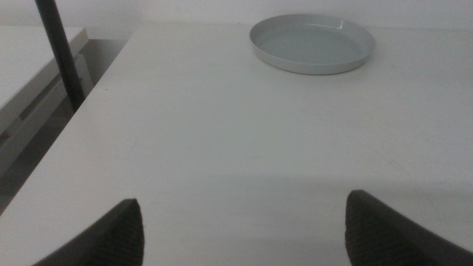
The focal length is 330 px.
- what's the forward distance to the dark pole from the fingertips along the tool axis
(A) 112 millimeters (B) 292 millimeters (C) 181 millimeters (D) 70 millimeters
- (B) 292 millimeters
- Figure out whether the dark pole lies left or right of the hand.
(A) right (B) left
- (B) left
